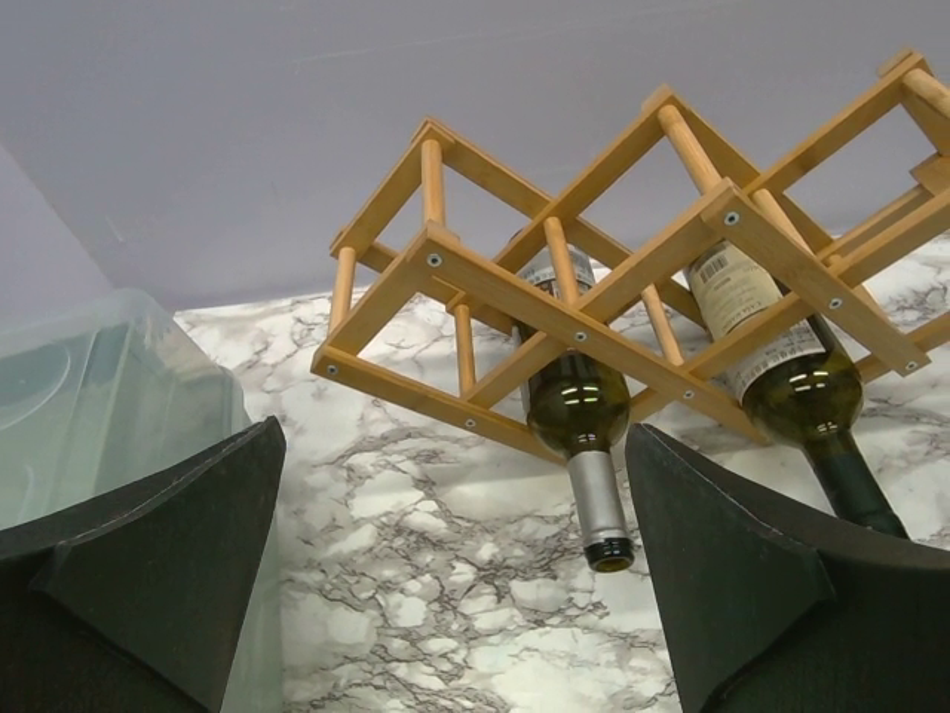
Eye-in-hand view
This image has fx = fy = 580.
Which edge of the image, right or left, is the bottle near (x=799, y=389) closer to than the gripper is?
Right.
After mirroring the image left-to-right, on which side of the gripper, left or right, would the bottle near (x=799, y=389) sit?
Left.
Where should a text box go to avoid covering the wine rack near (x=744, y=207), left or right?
Left.
